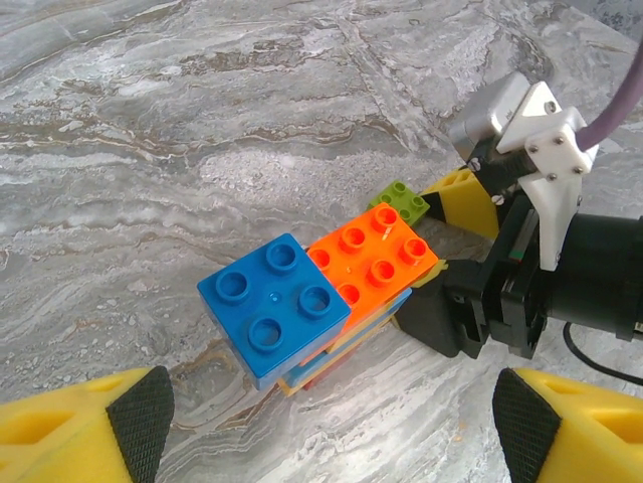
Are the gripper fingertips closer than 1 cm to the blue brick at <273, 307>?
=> no
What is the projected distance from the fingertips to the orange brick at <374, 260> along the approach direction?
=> about 2.3 in
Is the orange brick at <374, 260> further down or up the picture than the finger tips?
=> up
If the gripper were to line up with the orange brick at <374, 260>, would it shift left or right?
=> right
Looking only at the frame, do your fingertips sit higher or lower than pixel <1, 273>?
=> lower
